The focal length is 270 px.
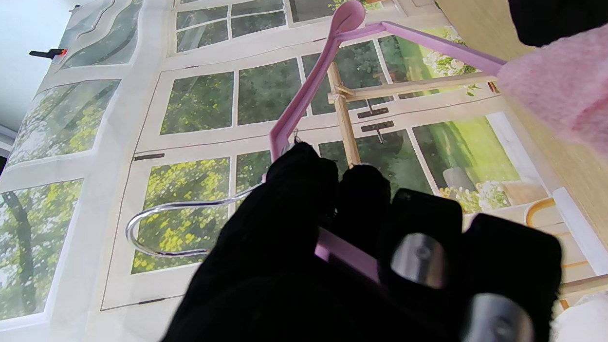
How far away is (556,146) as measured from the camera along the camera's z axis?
0.399 meters

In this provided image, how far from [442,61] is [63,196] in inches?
36.35

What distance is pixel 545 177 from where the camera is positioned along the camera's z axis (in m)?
0.440

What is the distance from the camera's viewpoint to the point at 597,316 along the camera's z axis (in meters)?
0.394

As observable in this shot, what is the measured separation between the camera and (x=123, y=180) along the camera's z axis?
1.850ft

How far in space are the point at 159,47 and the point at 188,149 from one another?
1.271ft

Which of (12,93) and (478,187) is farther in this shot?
(12,93)

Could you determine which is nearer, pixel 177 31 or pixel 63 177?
pixel 63 177

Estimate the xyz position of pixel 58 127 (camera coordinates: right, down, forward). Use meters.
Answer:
(-0.596, -0.106, 0.650)

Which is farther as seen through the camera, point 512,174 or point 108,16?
point 108,16

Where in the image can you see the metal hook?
(130,229)

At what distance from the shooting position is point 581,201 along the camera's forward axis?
37.8cm

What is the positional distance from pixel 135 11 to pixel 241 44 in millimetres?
410

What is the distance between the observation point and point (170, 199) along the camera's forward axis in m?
0.542

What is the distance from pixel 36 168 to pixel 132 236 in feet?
1.040

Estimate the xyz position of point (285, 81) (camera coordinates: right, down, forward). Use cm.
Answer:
(-4.7, -23.4, 69.2)

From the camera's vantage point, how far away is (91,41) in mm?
806

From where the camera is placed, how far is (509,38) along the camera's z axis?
454mm
